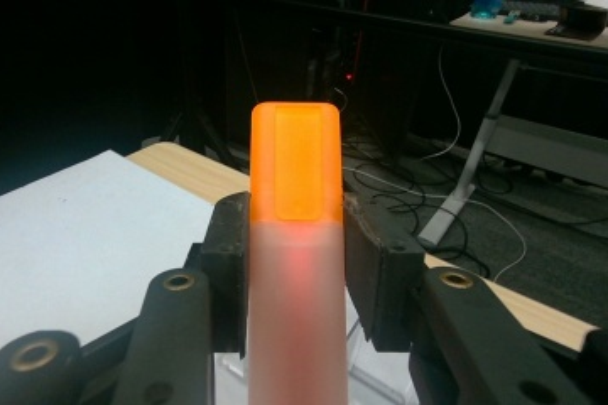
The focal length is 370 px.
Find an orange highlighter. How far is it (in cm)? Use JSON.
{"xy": [296, 304], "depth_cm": 8.6}
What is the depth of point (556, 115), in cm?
146.7
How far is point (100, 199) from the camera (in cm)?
42.2
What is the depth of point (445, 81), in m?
1.633
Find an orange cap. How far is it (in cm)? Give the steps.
Location: (296, 156)
Endpoints: (296, 103), (296, 220)
Size in pixels = 220 - 103 = 117 px
True size: about 3.1 cm
Depth = focal length * true size / size in pixels = 370 * 3.1 / 117 = 9.8 cm
